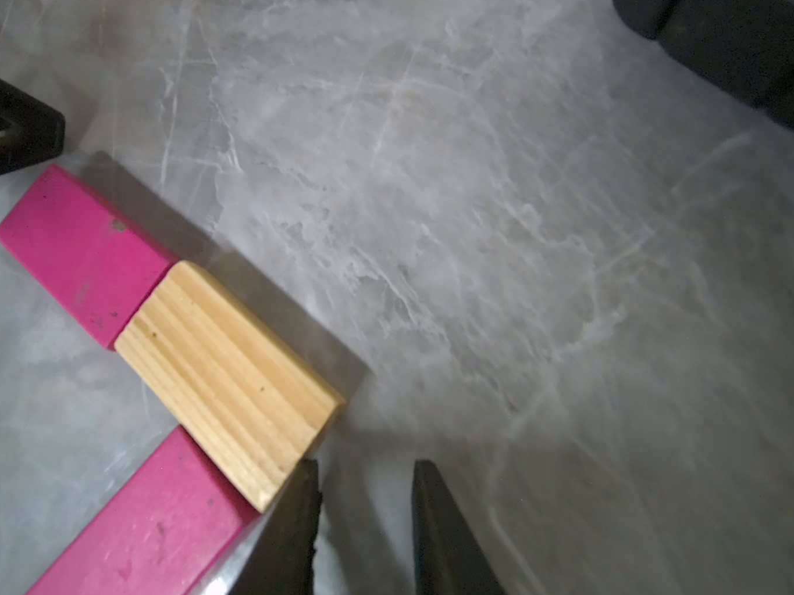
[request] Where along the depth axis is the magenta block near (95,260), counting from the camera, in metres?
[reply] 0.116
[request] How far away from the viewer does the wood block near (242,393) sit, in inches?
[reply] 3.9
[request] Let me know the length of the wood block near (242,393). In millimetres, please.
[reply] 59
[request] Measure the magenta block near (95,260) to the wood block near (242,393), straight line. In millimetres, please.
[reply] 61
